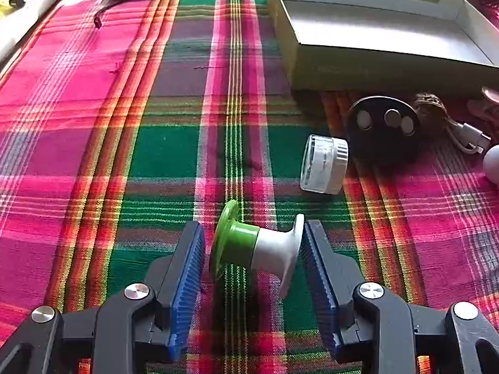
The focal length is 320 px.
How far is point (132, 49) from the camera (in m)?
0.235
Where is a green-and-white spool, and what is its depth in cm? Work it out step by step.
Pixel: (254, 248)
Opposite edges: (213, 239), (297, 258)
Apparent size = √((297 - 213)² + (258 - 239)²) = 86 px
Physical size ≈ 3.1 cm
Depth = focal length · physical size / apparent size = 320 · 3.1 / 86 = 11.5 cm
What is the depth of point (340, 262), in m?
0.089
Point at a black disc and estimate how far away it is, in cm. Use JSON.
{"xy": [386, 127], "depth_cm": 16.5}
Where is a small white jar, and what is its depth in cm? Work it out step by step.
Pixel: (323, 164)
Opposite edges: (320, 193), (328, 137)
Apparent size = √((328 - 320)² + (193 - 137)²) = 57 px
Physical size ≈ 2.6 cm
Depth = focal length · physical size / apparent size = 320 · 2.6 / 57 = 14.6 cm
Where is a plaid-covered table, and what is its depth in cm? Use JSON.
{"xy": [95, 158], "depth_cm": 16.6}
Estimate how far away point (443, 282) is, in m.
0.126
